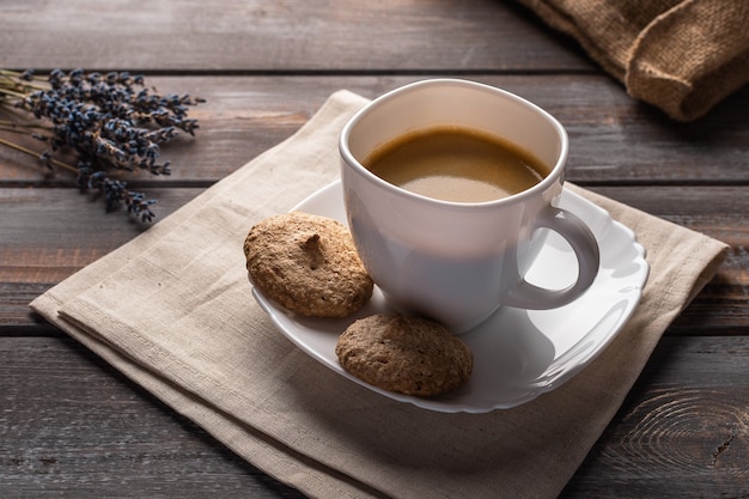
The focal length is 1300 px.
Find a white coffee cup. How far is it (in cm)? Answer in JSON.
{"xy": [458, 235], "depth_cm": 46.9}
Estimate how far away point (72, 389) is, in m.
0.501
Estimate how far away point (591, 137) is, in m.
0.649
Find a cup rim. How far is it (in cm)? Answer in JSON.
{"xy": [442, 202], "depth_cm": 46.2}
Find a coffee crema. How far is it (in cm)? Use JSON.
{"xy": [457, 164], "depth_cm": 52.4}
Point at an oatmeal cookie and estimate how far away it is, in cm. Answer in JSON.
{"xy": [405, 354], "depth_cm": 46.9}
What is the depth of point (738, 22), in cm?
65.2
